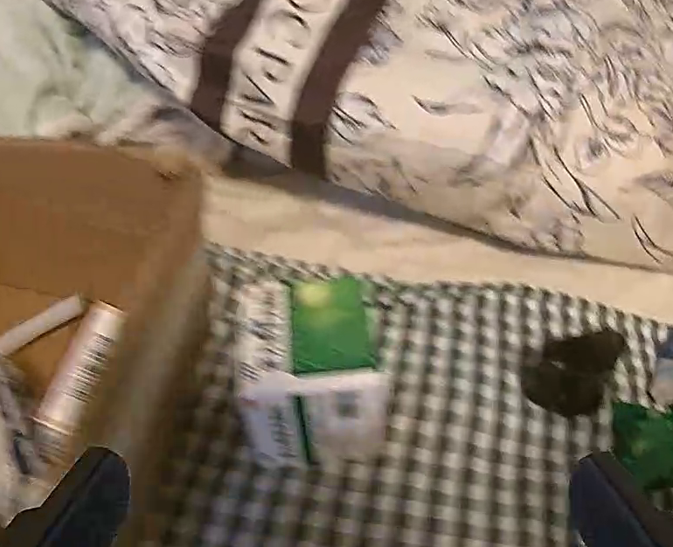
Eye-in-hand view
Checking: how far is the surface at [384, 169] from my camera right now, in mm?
Roughly 452 mm.

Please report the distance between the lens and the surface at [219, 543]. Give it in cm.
The camera is 28.0 cm from the surface at [219, 543].

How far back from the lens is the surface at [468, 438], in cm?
It's about 33.9 cm away.

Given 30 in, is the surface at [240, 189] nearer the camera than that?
yep

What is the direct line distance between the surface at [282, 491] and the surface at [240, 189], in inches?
About 13.8 in apart.

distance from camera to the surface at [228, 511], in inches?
11.6 in from the camera.

